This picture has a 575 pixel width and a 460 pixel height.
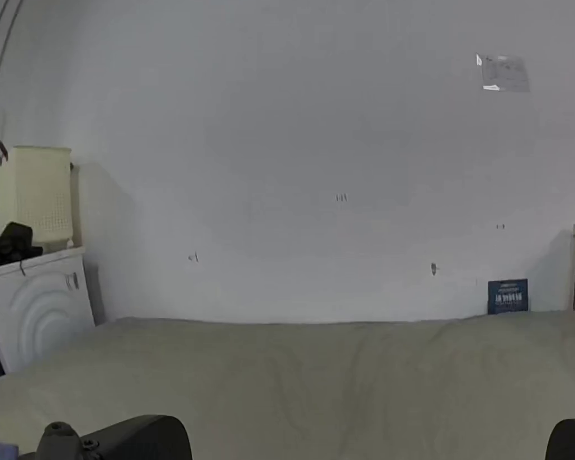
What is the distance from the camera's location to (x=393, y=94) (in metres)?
1.097

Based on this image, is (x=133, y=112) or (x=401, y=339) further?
(x=133, y=112)

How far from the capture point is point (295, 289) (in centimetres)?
122.2

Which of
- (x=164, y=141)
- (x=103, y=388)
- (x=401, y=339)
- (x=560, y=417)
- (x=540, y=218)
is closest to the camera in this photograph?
(x=560, y=417)

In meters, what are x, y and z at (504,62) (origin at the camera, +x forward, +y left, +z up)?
(0.968, -0.815, 0.719)

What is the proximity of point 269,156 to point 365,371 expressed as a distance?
86.0 cm

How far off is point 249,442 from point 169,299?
100.4 cm

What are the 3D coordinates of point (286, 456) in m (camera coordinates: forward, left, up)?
(0.443, 0.023, -0.371)

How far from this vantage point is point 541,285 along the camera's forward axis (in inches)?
37.73

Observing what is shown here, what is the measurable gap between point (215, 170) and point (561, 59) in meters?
1.559

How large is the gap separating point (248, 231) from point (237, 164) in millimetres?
270

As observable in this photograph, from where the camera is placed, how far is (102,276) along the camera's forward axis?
1495mm

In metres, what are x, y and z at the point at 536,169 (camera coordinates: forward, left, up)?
(0.953, -0.940, 0.270)

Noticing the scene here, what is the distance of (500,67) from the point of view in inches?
38.32

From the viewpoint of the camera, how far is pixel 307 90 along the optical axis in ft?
3.885

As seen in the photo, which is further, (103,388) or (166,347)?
(166,347)

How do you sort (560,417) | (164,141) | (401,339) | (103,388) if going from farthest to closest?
(164,141)
(401,339)
(103,388)
(560,417)

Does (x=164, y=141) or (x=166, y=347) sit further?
(x=164, y=141)

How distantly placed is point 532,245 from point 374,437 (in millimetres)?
1003

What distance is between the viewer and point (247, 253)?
1268 mm

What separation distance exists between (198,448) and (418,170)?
3.548 feet

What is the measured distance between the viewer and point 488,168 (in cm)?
101.2

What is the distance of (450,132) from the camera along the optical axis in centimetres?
104.6
